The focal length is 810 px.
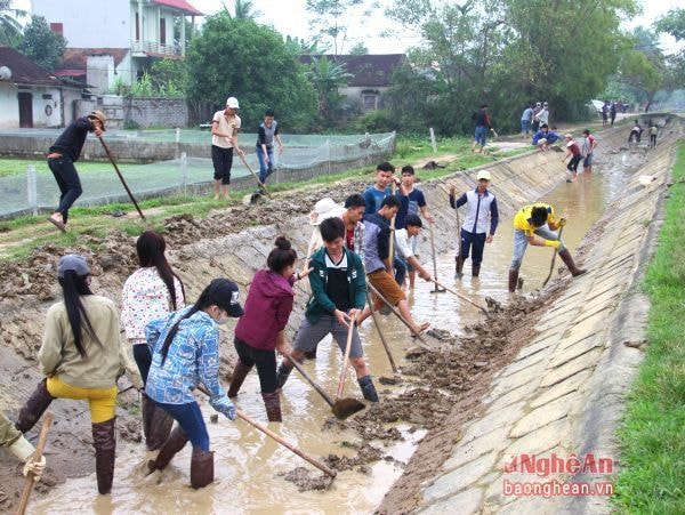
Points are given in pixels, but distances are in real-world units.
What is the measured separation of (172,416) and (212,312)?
2.69 feet

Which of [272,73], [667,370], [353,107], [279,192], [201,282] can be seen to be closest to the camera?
[667,370]

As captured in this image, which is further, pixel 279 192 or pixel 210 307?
pixel 279 192

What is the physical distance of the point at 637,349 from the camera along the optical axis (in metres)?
5.96

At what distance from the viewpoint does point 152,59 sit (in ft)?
158

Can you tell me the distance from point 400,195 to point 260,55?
81.7 feet

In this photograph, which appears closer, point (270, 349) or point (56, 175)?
point (270, 349)

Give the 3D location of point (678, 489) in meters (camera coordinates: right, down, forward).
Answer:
(1.57, 1.09, 3.80)

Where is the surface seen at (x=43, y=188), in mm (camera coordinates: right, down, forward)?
(-4703, -1079, 12773)

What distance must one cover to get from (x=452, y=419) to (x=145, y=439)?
264 centimetres

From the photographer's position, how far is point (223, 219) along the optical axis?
1166cm

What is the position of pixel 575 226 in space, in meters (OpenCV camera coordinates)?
(5.69, -0.75, 19.75)

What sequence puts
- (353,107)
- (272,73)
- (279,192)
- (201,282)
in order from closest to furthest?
1. (201,282)
2. (279,192)
3. (272,73)
4. (353,107)

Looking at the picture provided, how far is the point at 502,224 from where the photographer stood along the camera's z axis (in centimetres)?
1988

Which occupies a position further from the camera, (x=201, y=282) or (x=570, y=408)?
(x=201, y=282)

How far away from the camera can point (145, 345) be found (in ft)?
20.4

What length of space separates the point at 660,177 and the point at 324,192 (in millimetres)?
10900

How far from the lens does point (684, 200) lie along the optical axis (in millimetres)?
14227

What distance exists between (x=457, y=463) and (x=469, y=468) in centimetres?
34

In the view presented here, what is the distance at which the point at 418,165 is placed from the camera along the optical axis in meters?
23.3

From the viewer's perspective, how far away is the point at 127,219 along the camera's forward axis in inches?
447

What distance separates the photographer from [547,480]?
442cm

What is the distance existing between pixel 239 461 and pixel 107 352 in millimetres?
1696
